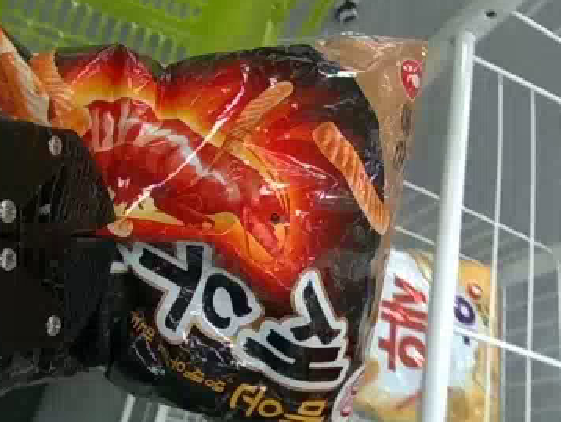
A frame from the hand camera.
Input: distance from camera to the point at (484, 418)?
1: 51 cm
2: 77 cm
Output: 1
Input: Quick check: how far is the point at (212, 305) from the point at (375, 358)?
1: 23 cm
2: 36 cm
3: 55 cm
Output: 2
Input: Okay, how far behind the point at (506, 7) does the point at (409, 300) sit?
1: 11 cm
2: 19 cm
Output: 2
